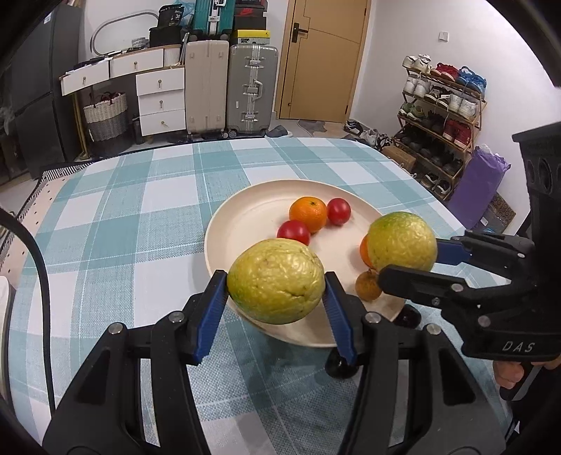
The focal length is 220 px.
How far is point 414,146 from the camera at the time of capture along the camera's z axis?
1.412m

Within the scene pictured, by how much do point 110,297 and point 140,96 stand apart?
4.990 feet

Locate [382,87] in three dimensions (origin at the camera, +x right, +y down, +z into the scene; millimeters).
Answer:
(1194, -1470, 1844)

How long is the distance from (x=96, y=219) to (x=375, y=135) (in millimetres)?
2218

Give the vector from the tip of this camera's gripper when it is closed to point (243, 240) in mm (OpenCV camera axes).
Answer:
(-29, -14, 76)

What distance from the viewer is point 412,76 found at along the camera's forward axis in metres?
1.236

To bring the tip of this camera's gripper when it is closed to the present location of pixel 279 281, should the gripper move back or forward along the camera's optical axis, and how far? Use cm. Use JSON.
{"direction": "back", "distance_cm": 3.6}

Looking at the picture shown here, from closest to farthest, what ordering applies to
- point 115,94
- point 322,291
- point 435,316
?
point 322,291
point 435,316
point 115,94

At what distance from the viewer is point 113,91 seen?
113.9cm

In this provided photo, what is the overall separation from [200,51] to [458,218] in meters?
2.123

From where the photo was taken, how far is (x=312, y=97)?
213.7 cm

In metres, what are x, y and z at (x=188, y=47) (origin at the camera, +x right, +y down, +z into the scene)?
(-0.568, -1.138, 0.992)

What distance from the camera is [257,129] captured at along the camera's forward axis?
1.620 metres

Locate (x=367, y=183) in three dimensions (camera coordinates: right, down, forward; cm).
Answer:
(16.0, -6.2, 34.4)

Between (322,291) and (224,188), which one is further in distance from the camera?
(224,188)

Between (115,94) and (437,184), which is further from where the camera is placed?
(437,184)

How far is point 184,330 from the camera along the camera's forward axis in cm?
6.9

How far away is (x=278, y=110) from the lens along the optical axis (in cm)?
213.2

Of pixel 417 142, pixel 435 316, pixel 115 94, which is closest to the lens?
pixel 435 316

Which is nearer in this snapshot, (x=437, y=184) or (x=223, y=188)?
(x=223, y=188)

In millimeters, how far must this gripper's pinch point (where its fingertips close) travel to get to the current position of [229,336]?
65

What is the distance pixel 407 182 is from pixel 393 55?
223.1cm

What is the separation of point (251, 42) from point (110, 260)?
1.732 meters

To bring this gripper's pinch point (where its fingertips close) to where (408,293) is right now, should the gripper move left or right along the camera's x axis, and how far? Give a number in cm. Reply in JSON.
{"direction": "right", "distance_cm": 7.7}

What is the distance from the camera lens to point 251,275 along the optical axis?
0.099m

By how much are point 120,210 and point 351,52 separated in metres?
2.745

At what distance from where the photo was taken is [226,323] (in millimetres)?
150
